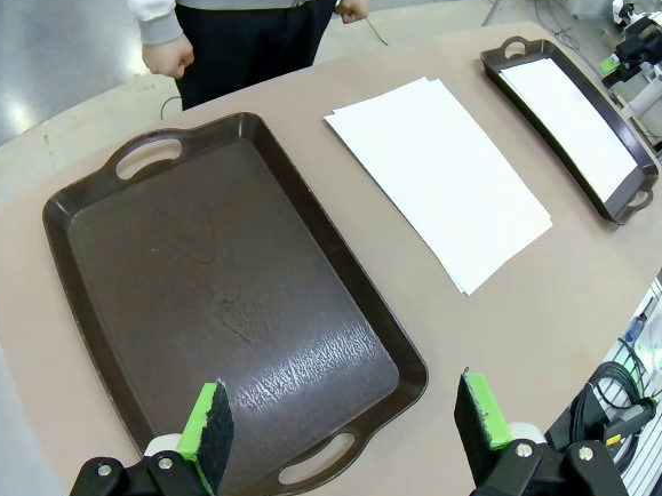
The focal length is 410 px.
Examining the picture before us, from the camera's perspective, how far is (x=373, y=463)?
383 mm

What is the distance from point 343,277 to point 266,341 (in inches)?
4.22

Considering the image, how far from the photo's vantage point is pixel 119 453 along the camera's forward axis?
0.337m

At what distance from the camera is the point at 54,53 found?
1.538 metres

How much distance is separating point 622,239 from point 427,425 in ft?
1.593

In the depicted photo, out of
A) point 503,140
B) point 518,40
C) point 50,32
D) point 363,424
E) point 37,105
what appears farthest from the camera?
point 50,32

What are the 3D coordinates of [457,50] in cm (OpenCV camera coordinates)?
(23.2, -36.3, 67.7)

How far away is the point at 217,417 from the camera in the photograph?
0.117 metres

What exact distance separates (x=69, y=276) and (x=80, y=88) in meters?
1.570

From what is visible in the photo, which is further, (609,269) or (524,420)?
(609,269)

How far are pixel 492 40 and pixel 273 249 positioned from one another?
0.638 m

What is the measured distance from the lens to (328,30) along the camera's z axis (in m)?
1.968

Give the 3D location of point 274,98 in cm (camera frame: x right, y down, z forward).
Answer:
(-7.6, -20.4, 53.8)

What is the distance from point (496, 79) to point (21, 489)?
1650 mm

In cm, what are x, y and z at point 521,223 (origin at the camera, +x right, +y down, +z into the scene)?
(27.1, -3.6, 54.5)

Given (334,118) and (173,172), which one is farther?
(334,118)

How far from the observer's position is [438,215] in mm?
517

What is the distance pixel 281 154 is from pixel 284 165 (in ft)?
0.042

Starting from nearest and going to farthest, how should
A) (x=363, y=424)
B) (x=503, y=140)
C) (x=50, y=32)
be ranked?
(x=363, y=424) → (x=503, y=140) → (x=50, y=32)

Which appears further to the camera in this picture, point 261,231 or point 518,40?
point 518,40

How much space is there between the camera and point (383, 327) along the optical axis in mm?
426

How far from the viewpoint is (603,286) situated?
1.769ft

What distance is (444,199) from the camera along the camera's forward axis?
0.529 meters
